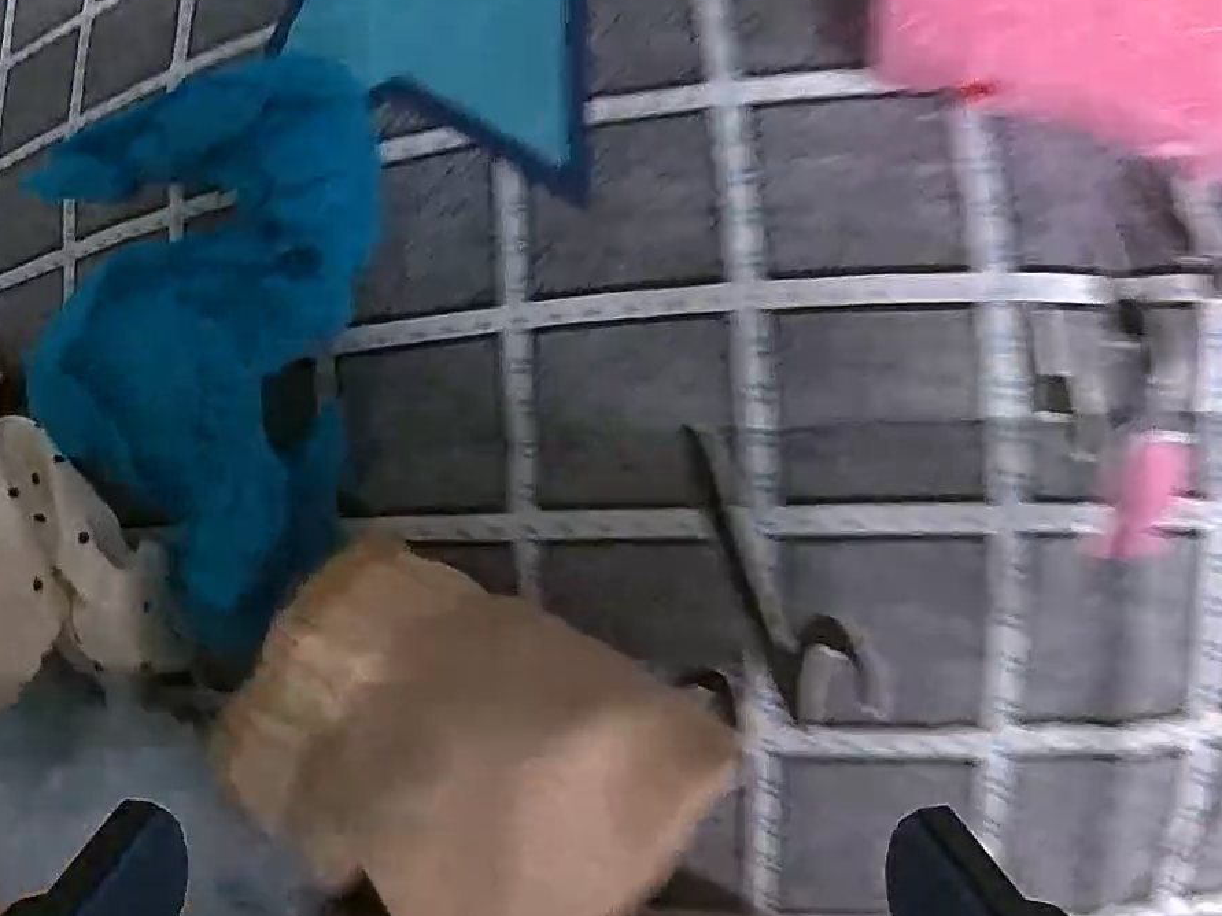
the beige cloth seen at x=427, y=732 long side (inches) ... 3
